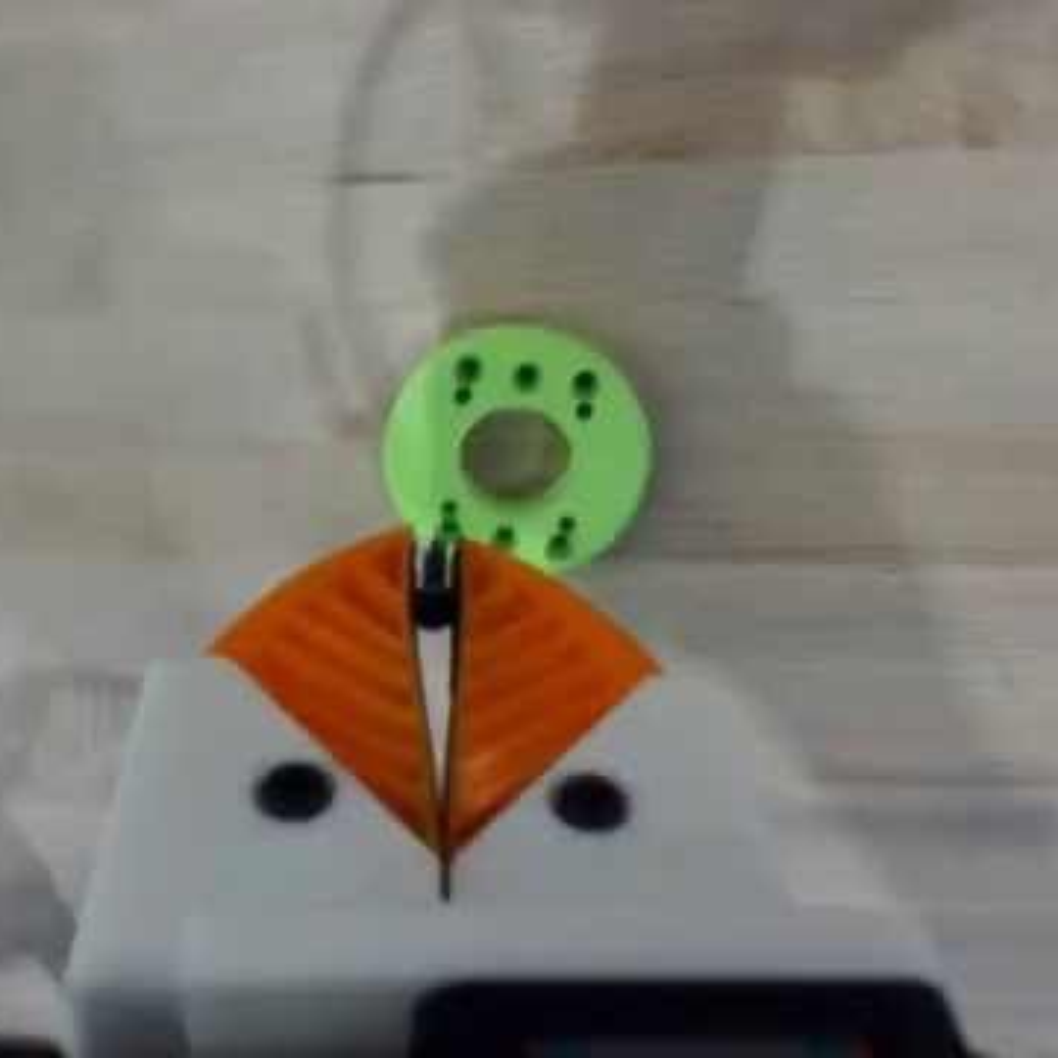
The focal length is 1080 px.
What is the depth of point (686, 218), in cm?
34.7
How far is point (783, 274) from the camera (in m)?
0.350
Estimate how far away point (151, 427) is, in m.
0.388
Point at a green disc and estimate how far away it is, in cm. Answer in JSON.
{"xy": [515, 445], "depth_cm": 37.6}
